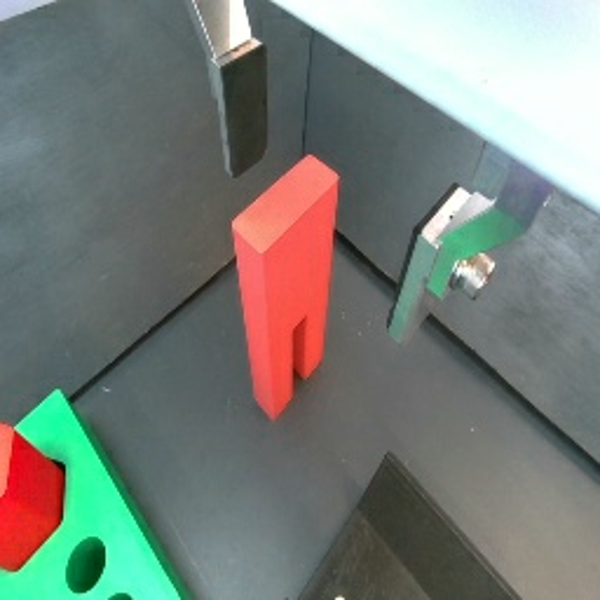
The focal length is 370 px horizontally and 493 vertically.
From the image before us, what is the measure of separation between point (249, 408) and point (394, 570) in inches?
5.50

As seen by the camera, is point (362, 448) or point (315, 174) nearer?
point (315, 174)

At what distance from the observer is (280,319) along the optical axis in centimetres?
22.9

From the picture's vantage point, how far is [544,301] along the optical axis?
29.5cm

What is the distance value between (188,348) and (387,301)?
19.2cm

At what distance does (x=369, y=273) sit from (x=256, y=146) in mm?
256

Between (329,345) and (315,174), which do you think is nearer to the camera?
(315,174)

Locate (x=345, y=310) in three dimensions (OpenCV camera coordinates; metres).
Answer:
(0.051, 0.006, 0.354)

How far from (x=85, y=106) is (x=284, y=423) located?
256 mm

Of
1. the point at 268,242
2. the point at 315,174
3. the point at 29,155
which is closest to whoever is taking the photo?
the point at 268,242

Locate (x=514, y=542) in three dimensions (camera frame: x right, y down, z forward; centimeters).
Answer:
(15.8, 12.9, 26.0)

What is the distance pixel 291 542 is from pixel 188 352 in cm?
15.1

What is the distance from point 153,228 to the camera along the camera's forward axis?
13.04 inches

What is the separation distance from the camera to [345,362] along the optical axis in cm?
32.8

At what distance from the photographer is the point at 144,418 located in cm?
30.2

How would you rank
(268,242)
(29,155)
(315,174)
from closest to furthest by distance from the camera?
(268,242), (315,174), (29,155)

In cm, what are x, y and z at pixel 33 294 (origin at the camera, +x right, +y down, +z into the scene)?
(-20.4, -0.5, 28.6)

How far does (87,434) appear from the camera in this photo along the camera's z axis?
25.4 cm

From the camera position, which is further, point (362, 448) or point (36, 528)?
point (362, 448)

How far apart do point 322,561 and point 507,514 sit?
14.1 centimetres

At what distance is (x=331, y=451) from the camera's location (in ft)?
0.95

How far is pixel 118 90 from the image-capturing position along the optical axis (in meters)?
0.31

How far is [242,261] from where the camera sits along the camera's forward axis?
0.662 feet
